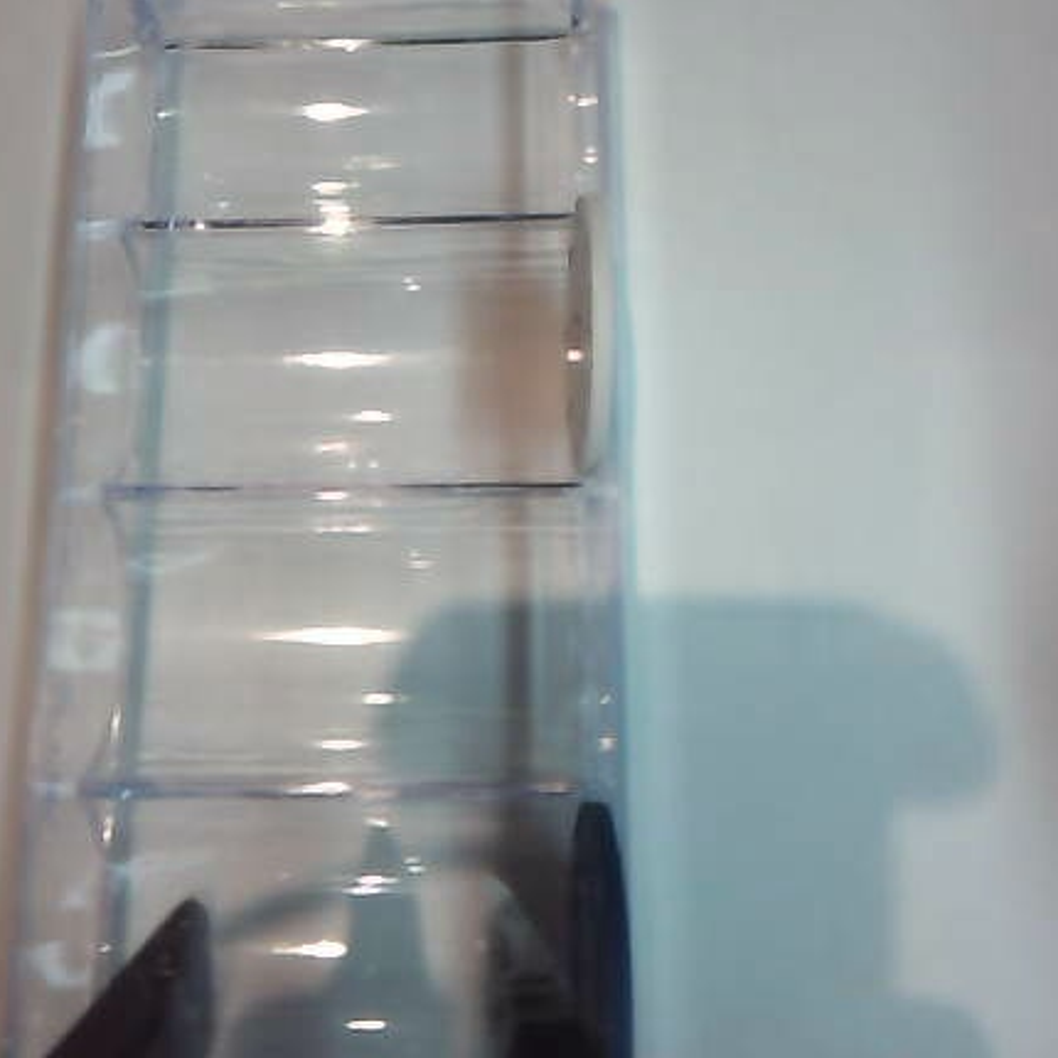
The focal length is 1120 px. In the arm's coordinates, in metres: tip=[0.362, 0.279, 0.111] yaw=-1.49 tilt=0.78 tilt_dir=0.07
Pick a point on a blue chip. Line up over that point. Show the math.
Blue chip: pixel (594, 938)
Going straight down, the gripper lands at: (392, 830)
Gap right in the image ≈ 0.026 m
Gap up in the image ≈ -0.010 m
Image right, in the arm's axes = (cos(yaw), sin(yaw)) = (cos(-1.49), sin(-1.49)) = (0.081, -0.997)
Image up, in the arm's axes = (-sin(yaw), cos(yaw)) = (0.997, 0.081)
Move = gap right × image right + gap up × image up = 0.026 × (0.081, -0.997) + (-0.010) × (0.997, 0.081) = (-0.008, -0.027) m
Goal = tip + move = (0.362, 0.279) + (-0.008, -0.027) = (0.354, 0.252) m
Distance to move = √((-0.008)² + (-0.027)²) = 0.028 m
Lined up to begin with (within 0.02 m)? 0.028 ≥ 0.02, so no
